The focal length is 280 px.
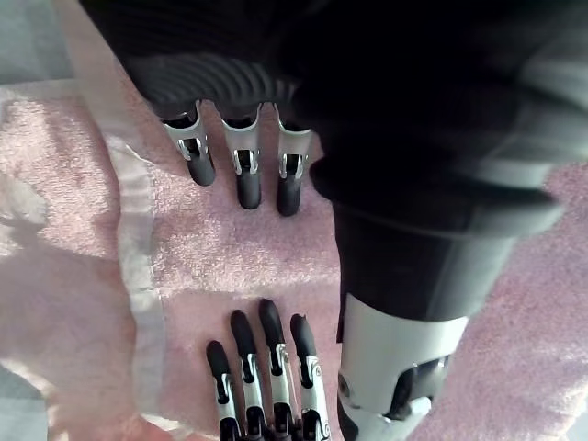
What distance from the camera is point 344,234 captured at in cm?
6.1

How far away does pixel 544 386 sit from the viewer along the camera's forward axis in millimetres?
182

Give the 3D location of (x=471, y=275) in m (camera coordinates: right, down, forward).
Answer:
(0.031, 0.008, 0.050)

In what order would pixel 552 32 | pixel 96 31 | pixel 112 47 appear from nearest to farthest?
1. pixel 552 32
2. pixel 112 47
3. pixel 96 31

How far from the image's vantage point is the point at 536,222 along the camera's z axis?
1.93 inches

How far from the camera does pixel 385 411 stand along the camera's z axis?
0.071 meters

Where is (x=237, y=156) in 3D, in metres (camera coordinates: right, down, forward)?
(-0.033, -0.039, 0.146)

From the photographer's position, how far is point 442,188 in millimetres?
46

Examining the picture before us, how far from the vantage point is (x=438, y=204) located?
45 mm

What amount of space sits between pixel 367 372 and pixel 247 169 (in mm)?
119

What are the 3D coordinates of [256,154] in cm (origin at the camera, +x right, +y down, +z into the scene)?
(-2.4, -4.0, 14.8)

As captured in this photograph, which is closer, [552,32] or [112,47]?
[552,32]

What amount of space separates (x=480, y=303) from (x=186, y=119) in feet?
0.412

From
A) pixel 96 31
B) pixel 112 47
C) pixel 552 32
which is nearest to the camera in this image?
pixel 552 32

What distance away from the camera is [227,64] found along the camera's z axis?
60 mm

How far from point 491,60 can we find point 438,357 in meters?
0.059

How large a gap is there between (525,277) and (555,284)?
1.5 centimetres

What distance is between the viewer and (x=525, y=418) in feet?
0.615

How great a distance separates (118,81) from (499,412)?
315 millimetres

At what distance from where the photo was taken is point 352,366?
0.230 ft

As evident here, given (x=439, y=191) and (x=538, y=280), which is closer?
(x=439, y=191)

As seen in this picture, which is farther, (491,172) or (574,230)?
(574,230)

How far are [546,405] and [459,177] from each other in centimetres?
23.6
